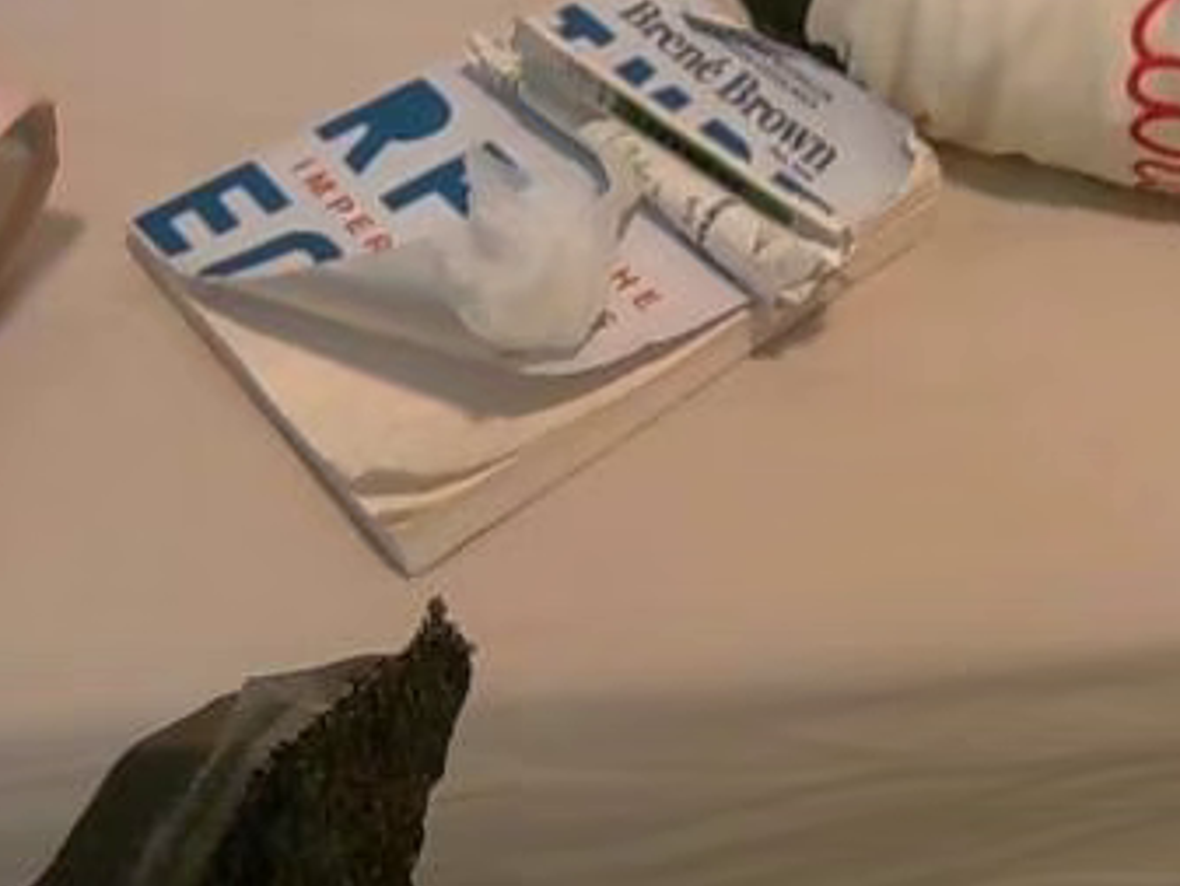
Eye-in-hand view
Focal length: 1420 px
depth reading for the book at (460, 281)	15.6 inches
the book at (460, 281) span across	7.8 inches
